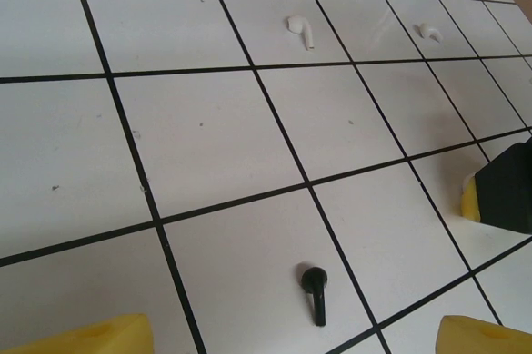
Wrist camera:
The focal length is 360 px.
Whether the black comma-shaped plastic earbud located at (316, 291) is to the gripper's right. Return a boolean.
True
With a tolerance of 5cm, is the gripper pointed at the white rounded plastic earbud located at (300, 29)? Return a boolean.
False
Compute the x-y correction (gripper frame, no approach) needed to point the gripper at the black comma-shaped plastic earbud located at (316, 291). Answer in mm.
To center the black comma-shaped plastic earbud located at (316, 291) on the tool axis, the gripper moves 13mm right and 63mm down.
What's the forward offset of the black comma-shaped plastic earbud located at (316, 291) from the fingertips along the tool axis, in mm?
The black comma-shaped plastic earbud located at (316, 291) is 90mm ahead.
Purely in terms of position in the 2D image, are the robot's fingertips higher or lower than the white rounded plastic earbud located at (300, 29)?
The robot's fingertips are lower in the 2D image.
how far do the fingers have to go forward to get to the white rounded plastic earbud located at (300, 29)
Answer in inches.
10.7in along the approach axis.
